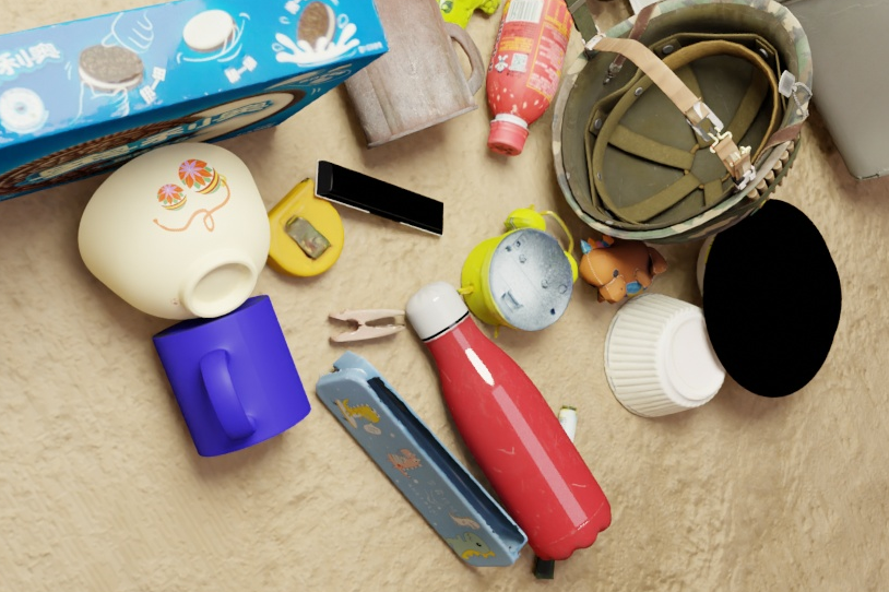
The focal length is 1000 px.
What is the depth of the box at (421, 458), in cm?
75.6
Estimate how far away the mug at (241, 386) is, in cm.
65.5
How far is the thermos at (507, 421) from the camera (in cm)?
79.4
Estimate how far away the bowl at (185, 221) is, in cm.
63.3
